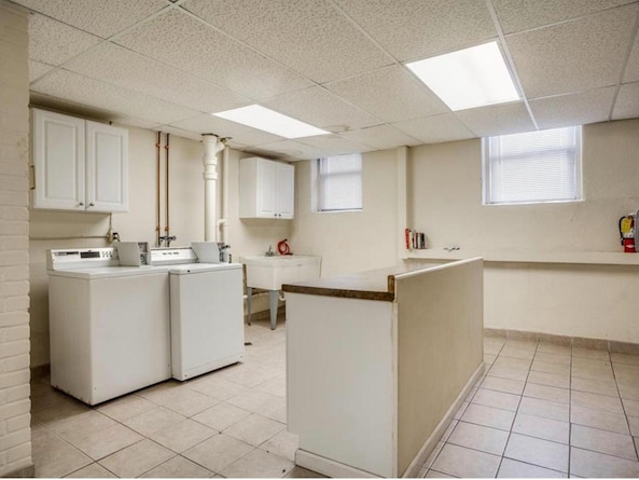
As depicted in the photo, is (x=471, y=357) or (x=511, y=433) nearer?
(x=511, y=433)

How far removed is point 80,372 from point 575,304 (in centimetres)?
495

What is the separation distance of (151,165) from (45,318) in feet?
6.30

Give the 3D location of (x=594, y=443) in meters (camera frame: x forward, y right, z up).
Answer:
(2.31, 1.67, -1.24)

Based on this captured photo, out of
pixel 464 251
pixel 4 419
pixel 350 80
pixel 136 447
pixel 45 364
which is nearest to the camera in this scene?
pixel 4 419

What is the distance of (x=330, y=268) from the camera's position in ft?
19.9

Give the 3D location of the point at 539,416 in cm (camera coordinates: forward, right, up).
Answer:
(267, 154, -124)

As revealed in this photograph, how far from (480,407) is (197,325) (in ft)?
7.91

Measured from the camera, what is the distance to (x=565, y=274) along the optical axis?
437 cm

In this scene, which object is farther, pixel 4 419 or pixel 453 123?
pixel 453 123

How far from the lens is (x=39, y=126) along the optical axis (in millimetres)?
3150

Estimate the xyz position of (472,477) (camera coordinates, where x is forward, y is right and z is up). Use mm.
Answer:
(2003, 804, -1245)

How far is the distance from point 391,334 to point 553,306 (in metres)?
3.61

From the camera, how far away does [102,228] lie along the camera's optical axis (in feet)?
13.2

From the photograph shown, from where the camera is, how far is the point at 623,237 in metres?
4.02

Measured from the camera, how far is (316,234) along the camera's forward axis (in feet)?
20.3

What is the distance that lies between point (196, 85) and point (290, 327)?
2185mm

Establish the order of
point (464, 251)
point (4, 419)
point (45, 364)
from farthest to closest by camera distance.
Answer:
point (464, 251) → point (45, 364) → point (4, 419)

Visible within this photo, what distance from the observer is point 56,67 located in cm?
276

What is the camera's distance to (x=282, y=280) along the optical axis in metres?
5.28

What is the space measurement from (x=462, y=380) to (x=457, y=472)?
0.97 meters

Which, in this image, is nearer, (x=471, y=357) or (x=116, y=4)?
(x=116, y=4)

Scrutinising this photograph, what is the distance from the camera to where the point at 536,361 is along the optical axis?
3.83m
